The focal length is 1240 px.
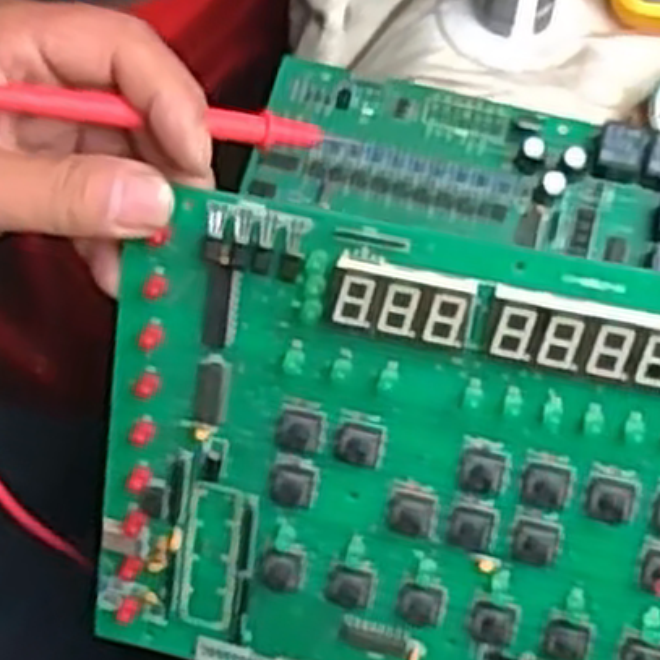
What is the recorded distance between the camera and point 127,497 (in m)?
0.396

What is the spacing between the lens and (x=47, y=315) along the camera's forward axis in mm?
1059

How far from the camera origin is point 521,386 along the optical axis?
358mm

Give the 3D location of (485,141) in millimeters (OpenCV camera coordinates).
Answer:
(60, -73, 480)

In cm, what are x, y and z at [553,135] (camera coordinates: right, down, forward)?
(8.4, -7.4, 47.0)

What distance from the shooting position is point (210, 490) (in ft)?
1.283

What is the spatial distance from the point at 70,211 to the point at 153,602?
0.456ft

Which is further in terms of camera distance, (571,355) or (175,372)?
(175,372)

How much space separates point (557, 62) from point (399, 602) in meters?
0.259

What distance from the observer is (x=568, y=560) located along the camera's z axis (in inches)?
14.92

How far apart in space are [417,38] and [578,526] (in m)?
0.261

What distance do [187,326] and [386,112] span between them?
0.157 meters

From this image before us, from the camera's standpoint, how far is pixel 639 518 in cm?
36.5

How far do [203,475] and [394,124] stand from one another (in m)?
0.172

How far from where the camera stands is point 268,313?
0.363 meters

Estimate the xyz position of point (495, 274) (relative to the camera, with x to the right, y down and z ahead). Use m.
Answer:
(0.045, -0.016, 0.346)

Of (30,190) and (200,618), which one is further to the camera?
(200,618)

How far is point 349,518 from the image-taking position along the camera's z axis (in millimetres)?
386

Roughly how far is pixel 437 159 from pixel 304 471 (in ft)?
0.500

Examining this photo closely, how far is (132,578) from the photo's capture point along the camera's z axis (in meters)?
0.405
